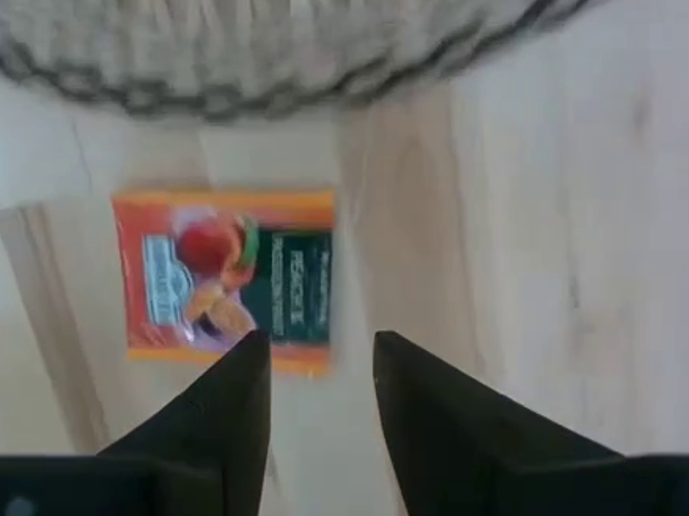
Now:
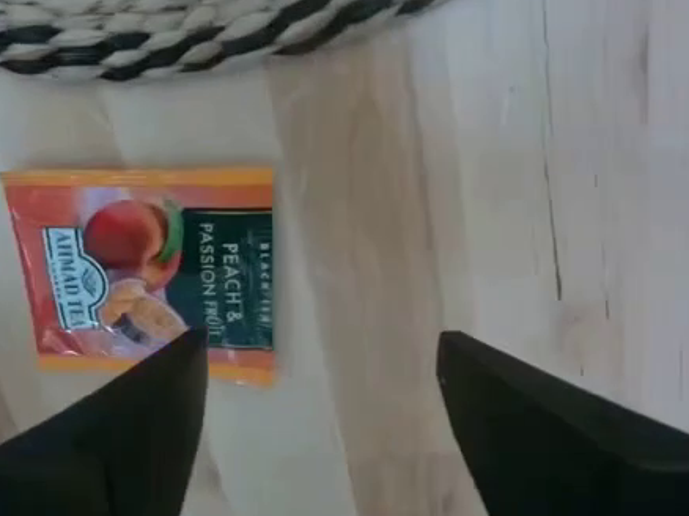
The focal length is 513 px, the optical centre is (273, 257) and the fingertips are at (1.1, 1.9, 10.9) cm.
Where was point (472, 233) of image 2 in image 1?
[500, 249]
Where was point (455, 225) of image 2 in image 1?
[485, 242]
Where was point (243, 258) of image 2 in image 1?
[306, 267]
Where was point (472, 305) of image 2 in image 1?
[500, 311]
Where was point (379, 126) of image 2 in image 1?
[423, 160]
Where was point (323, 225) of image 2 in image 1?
[374, 239]
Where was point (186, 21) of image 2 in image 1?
[271, 76]
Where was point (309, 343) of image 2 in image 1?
[359, 340]
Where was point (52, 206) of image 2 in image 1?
[151, 221]
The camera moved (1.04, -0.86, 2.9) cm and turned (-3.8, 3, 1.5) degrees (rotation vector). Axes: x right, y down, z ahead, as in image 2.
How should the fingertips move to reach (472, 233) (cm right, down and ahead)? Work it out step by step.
Match in image 1: (500, 249)
Lens distortion: small
Corrected for the turn = (500, 249) rotated by (3.8, -3, -1.5) degrees = (469, 210)
Shift in y = 210 - 233 = -23 px
Pixels from centre = 210 - 257 = -47 px
Depth = (focal length · move down - pixels from centre · move ahead) / shift = (513 · (-0.86) - (-47) · 2.9) / (-23) = (-441.18 - (-136.3)) / (-23) = -304.88 / (-23) = 13.3 cm
Right of the camera = (x - centre x) · depth / focal length = (472 - 273) · 13.3 / 513 = 5.2 cm
Down from the camera = (y - centre y) · depth / focal length = (233 - 257) · 13.3 / 513 = -0.6 cm
Offset = (right, down, depth) - fingertips = (5.2, -0.6, 13.3) - (1.1, 1.9, 10.9) = (4.1, -2.5, 2.4) cm
Between the fingers? no
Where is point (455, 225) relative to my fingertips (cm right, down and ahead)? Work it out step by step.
Match in image 1: (485, 242)
Lens distortion: small
Corrected for the turn = (485, 242) rotated by (3.8, -3, -1.5) degrees = (454, 203)
Shift in y = 203 - 225 = -22 px
Pixels from centre = 203 - 257 = -54 px
Depth = (focal length · move down - pixels from centre · move ahead) / shift = (513 · (-0.86) - (-54) · 2.9) / (-22) = (-441.18 - (-156.6)) / (-22) = -284.58 / (-22) = 12.9 cm
Right of the camera = (x - centre x) · depth / focal length = (455 - 273) · 12.9 / 513 = 4.6 cm
Down from the camera = (y - centre y) · depth / focal length = (225 - 257) · 12.9 / 513 = -0.8 cm
Offset = (right, down, depth) - fingertips = (4.6, -0.8, 12.9) - (1.1, 1.9, 10.9) = (3.5, -2.7, 2.0) cm
Between the fingers? no
